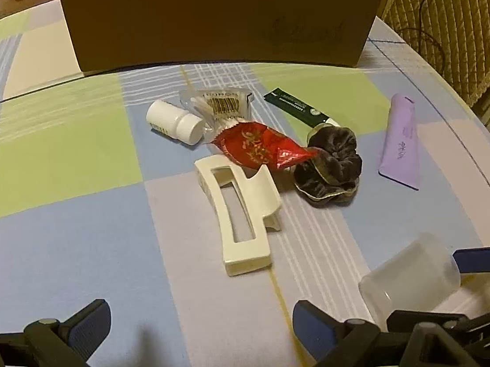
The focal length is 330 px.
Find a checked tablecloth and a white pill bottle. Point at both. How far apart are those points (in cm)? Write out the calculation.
Checked tablecloth: at (33, 209), depth ~ 24.5 cm
White pill bottle: at (174, 121), depth ~ 26.1 cm
Gap across the image ~ 13.7 cm
Depth gap = 26.1 - 24.5 = 1.6 cm
Straight-line distance = sqrt(gap across the image**2 + depth gap**2) = sqrt(13.7**2 + 1.6**2) = 13.8 cm
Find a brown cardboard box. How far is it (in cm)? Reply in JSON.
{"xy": [218, 22], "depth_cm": 29.0}
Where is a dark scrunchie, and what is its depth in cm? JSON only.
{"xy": [330, 167], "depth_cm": 23.0}
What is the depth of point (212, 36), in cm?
30.6
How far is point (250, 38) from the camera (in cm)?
31.1
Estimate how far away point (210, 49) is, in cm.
32.2
